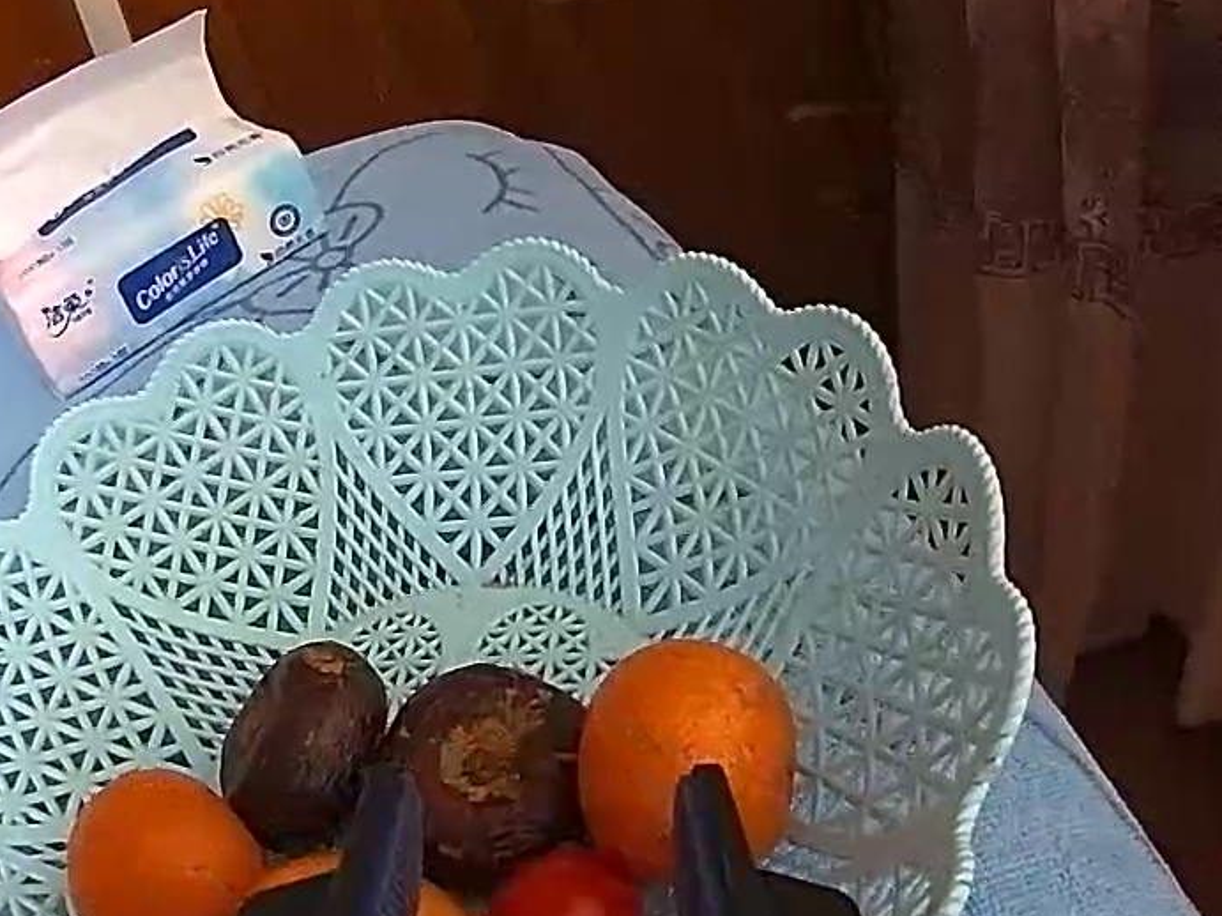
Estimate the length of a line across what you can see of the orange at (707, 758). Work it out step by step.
Actual span: about 3.3 cm
Edges: (579, 758), (793, 758)
Span in the image = 793 - 579 = 214 px
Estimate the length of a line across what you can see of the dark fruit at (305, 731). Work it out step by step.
Actual span: about 3.8 cm
Edges: (257, 835), (346, 646)
Span in the image = sqrt((346 - 257)^2 + (835 - 646)^2) = 209 px
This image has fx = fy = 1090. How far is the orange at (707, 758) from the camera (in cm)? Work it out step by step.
Depth = focal length * actual span / span in the image = 1090 * 3.3 / 214 = 16.8 cm
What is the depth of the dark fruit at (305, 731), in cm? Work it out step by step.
Depth = focal length * actual span / span in the image = 1090 * 3.8 / 209 = 19.8 cm
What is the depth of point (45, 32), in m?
0.964
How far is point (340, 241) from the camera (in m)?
0.405
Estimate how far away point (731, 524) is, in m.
0.222
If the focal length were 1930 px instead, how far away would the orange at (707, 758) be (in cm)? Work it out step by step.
Depth = focal length * actual span / span in the image = 1930 * 3.3 / 214 = 29.8 cm
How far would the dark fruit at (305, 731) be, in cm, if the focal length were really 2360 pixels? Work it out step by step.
Depth = focal length * actual span / span in the image = 2360 * 3.8 / 209 = 42.9 cm
